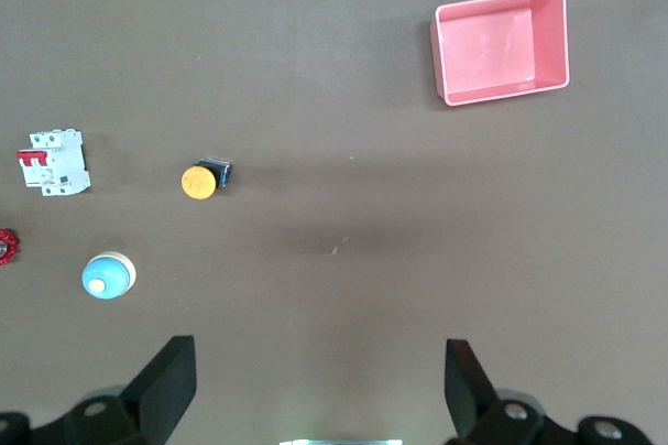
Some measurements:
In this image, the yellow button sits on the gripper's left.
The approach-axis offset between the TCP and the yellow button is 34.1 cm.
